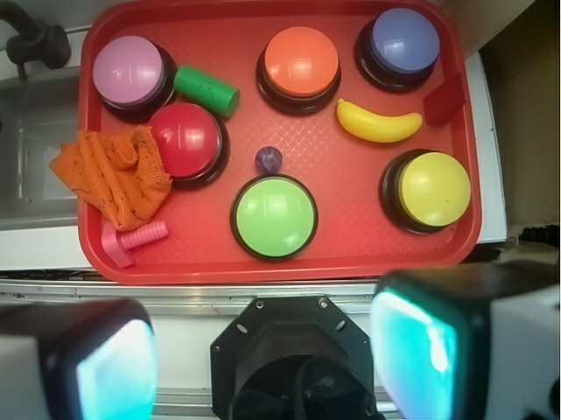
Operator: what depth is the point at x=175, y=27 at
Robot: 305 mm
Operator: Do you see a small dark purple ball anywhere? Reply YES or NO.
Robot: YES
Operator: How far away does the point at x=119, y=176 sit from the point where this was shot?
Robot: 285 mm
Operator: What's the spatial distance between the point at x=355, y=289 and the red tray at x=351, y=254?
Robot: 35 mm
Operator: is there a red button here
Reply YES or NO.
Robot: YES
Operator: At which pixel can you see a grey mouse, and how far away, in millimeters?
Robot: can't see any grey mouse
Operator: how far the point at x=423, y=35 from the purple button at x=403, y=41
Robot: 24 mm
